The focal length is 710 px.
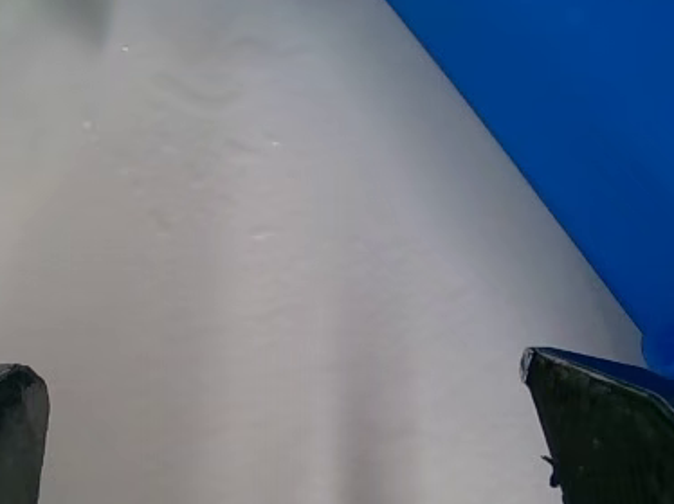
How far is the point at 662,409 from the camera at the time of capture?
0.07 m

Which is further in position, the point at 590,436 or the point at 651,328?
the point at 651,328

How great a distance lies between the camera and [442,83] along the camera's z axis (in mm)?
233

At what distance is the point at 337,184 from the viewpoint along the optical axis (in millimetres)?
206

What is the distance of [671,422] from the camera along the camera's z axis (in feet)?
0.23

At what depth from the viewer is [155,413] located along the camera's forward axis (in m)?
0.16

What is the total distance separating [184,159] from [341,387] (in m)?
0.08

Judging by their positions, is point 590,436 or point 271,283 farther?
point 271,283

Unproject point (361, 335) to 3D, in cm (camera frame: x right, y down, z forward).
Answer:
(0.6, 2.1, 18.1)

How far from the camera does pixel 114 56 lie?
0.730 ft

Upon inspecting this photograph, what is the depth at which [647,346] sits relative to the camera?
192 millimetres

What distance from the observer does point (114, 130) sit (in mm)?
208

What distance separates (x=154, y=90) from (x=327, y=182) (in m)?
0.06

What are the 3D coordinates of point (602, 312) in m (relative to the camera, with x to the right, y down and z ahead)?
(0.069, 0.016, 0.194)

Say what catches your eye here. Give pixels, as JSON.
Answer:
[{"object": "tub wall", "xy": [606, 108]}]

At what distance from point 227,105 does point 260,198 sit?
36 millimetres

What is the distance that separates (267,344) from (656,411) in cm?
11.7
